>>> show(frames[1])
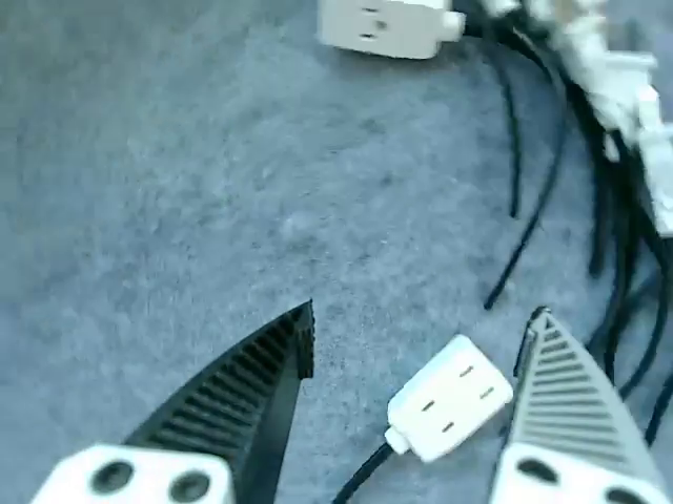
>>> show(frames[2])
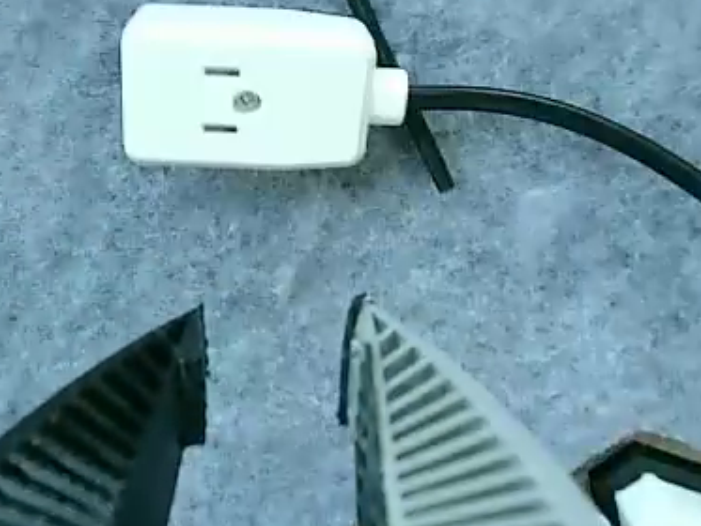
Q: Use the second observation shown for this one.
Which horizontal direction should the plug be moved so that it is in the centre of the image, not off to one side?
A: Right.
